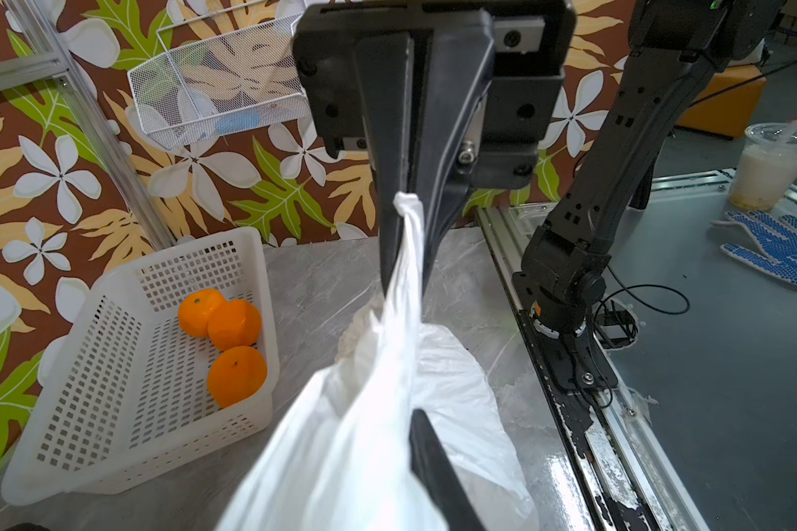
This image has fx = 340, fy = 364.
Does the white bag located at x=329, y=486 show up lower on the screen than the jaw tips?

Yes.

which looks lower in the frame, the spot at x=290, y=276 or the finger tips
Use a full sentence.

The finger tips are lower in the frame.

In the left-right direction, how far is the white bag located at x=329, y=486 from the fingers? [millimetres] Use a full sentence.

The left/right gap between the gripper fingers and the white bag measures 9 millimetres to the left.

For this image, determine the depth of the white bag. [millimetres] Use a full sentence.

The estimated depth of the white bag from the camera is 66 millimetres.

